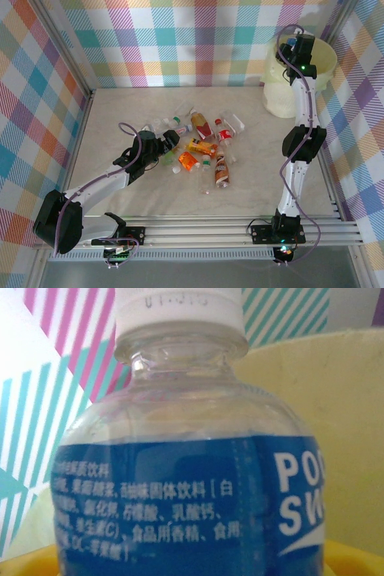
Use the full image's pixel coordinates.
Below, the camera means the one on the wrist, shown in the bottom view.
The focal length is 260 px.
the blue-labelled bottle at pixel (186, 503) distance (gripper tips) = 5.3 centimetres
